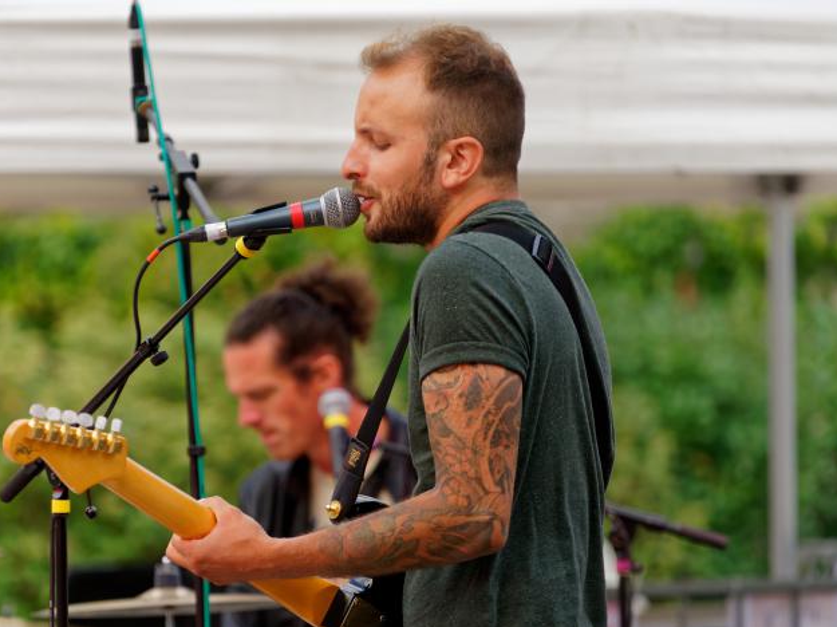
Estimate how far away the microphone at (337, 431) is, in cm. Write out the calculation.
Edges: (334, 388), (334, 477)
Physical span across the view ~ 21.7 cm
Apparent span = 477 - 388 = 89 px
Focal length ~ 3280 px
Distance = focal length * physical span / apparent span = 3280 * 21.7 / 89 = 799.7 cm
